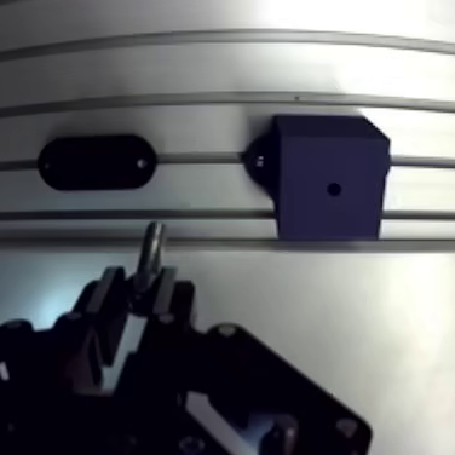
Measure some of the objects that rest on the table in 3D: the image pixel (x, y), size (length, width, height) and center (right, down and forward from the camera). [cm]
1. dark purple box: [334, 170]; [8.0, 7.6, 6.9]; [7.2, -4.2, 34.0] cm
2. black oval plate: [104, 162]; [10.0, 4.0, 2.2]; [-10.8, -5.3, 36.9] cm

